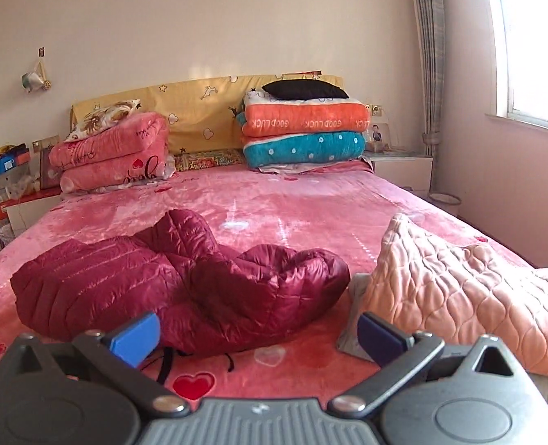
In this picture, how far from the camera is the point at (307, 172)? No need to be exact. 145 centimeters
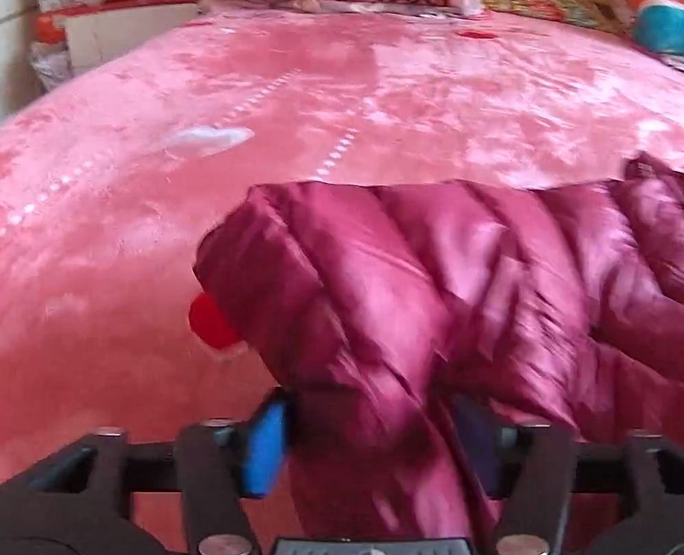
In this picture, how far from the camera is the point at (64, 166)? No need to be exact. 49 centimeters
